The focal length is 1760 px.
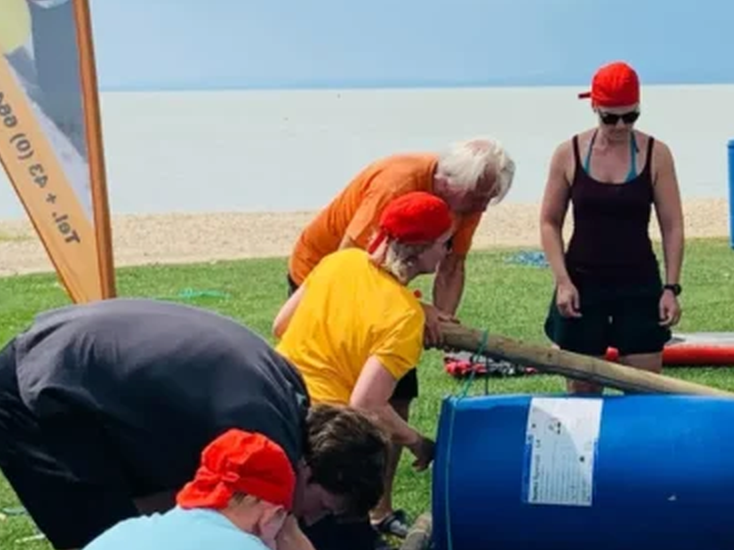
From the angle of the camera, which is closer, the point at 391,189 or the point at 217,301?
the point at 391,189

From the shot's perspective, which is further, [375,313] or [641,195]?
[641,195]

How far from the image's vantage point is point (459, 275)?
293 inches

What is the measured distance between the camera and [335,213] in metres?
6.69

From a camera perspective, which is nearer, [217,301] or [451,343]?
[451,343]

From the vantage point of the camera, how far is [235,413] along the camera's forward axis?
14.8 ft

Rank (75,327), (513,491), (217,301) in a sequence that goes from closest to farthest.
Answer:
(75,327) → (513,491) → (217,301)

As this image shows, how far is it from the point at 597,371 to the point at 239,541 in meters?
3.71

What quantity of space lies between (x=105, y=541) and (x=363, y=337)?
2061 mm

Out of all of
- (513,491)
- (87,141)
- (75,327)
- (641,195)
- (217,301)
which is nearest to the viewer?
(75,327)

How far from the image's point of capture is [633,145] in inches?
295

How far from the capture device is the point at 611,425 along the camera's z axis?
20.6 ft

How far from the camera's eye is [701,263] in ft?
58.9

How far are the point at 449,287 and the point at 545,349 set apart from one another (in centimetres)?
71

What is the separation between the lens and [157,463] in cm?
477

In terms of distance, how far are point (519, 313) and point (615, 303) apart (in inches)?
247

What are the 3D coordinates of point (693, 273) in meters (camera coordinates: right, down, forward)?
(3.18, -0.03, 17.01)

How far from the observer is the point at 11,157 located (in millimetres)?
9871

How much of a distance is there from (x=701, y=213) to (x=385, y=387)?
21492 mm

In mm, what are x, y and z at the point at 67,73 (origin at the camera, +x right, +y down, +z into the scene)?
(-1591, -1077, 9824)

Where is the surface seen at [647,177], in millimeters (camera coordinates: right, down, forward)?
(1182, -418, 7401)

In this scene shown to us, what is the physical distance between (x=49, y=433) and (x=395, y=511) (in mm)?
2794

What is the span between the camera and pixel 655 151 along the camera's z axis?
755cm
